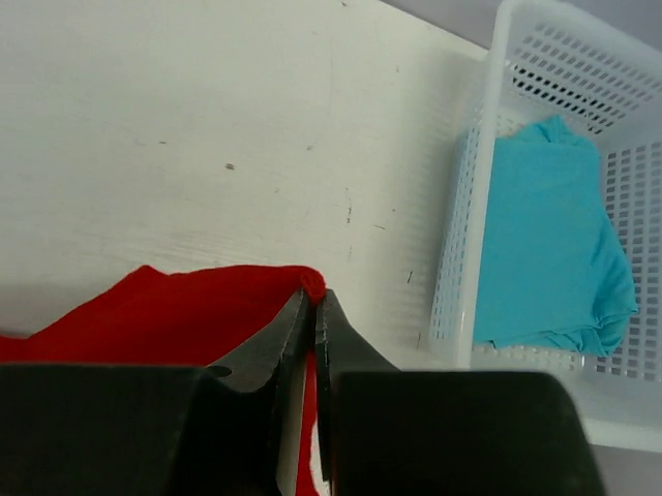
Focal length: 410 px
Prompt: Is the gap between the camera and pixel (x=572, y=261) smaller than 170 millimetres? Answer in JSON.
Response: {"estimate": false}

Prompt: Guess how far pixel (x=583, y=385) is from the lens. Report lengths in mm. A rough figure will do. Answer in JSON.
Response: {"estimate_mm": 411}

Prompt: How far into the scene is pixel (x=588, y=218), counting from the camera? Report lengths in mm. A rough figure will do. Answer in JSON.
Response: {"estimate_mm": 432}

Prompt: Compare the depth of pixel (x=613, y=196) and pixel (x=151, y=16); which is closer to the camera? Answer in JSON.
Response: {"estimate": "pixel (x=151, y=16)"}

